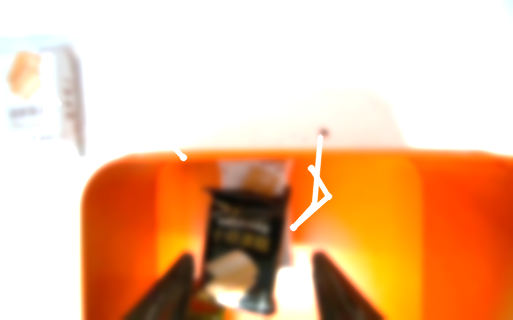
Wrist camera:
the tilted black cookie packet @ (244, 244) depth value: 97 millimeters
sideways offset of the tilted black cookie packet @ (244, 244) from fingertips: left: 5 millimeters
